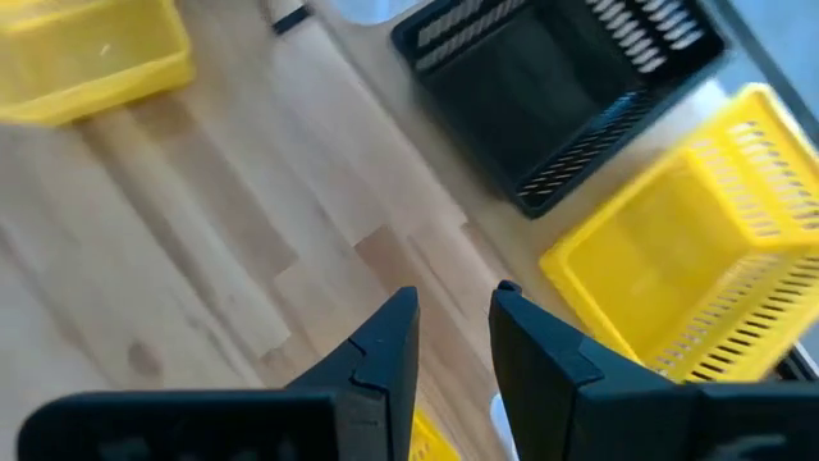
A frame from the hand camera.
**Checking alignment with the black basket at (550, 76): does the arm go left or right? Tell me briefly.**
Pretty sure it's right.

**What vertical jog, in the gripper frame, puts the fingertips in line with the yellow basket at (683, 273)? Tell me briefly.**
The gripper should go 2.3 inches down.

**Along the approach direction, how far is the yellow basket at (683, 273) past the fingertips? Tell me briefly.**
5.4 inches more.

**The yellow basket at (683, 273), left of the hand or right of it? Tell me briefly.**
Right, that's it.

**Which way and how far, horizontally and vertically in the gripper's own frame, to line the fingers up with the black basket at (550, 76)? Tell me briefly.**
Shift 2.9 inches right and 2.2 inches up.

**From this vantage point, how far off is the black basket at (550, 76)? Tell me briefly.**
Depth: 10.4 inches.

